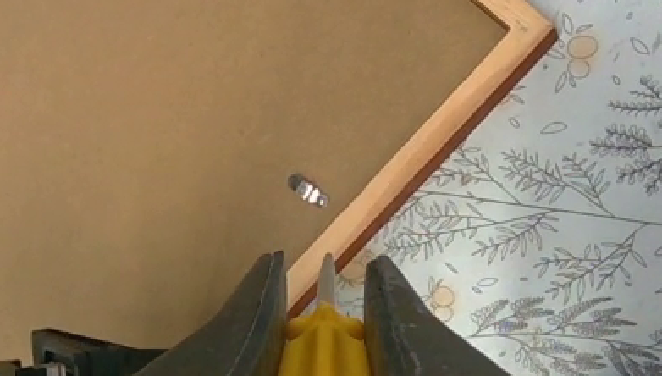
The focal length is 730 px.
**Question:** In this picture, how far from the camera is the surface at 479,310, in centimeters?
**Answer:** 33.6

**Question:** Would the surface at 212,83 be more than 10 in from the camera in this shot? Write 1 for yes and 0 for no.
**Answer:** 1

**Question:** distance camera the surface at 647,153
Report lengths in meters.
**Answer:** 0.315

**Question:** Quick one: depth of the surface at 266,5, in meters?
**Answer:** 0.389

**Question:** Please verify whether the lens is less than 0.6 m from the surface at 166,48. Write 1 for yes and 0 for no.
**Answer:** 1

